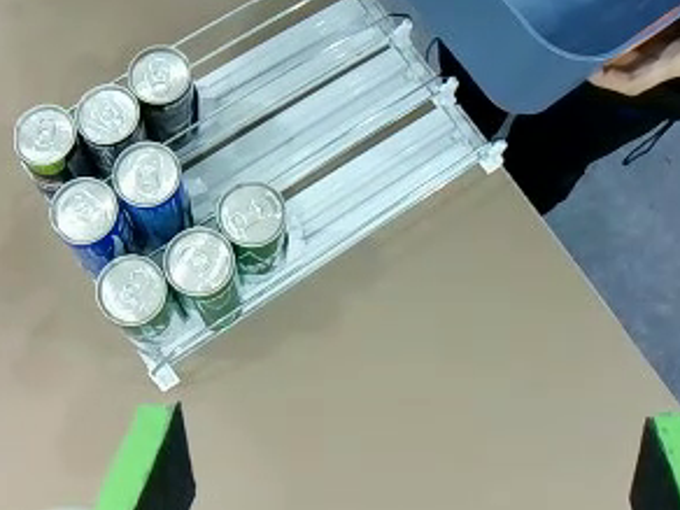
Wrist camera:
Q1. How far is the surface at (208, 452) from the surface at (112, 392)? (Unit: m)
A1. ~0.099 m

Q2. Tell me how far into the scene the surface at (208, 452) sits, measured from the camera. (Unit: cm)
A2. ~70.7 cm

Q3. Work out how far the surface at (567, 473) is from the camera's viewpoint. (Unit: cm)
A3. ~72.4 cm

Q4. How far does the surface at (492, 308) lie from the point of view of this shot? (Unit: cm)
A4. ~75.6 cm

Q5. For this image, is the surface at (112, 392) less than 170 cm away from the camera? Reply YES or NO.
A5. YES

